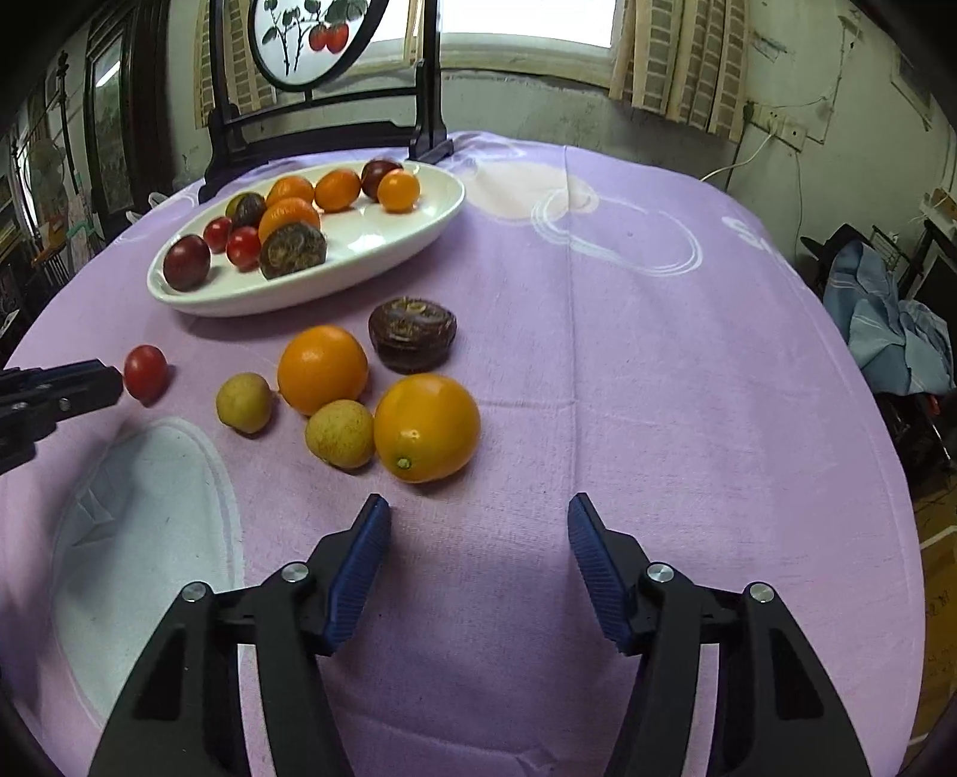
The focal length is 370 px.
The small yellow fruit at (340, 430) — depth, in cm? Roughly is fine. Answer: 12
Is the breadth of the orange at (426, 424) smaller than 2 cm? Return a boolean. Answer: false
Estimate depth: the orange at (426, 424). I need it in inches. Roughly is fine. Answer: 5
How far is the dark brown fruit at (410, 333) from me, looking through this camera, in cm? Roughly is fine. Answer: 16
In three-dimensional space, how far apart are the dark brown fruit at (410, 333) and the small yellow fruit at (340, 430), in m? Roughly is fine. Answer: 0.06
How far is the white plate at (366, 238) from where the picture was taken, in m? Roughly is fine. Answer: 0.24
